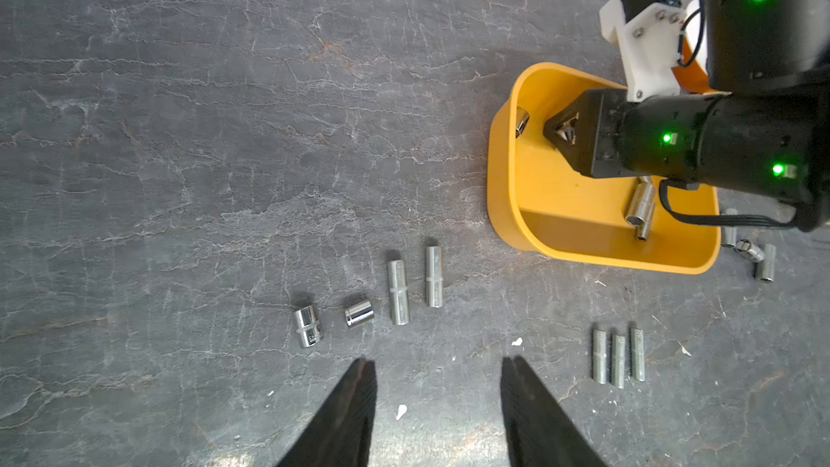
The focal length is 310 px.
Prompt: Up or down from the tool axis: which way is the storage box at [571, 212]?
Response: down

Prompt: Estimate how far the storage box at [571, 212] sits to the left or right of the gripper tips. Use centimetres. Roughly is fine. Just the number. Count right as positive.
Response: 15

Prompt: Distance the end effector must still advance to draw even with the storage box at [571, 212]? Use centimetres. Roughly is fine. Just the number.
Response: 23

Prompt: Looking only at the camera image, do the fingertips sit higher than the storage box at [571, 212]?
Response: no

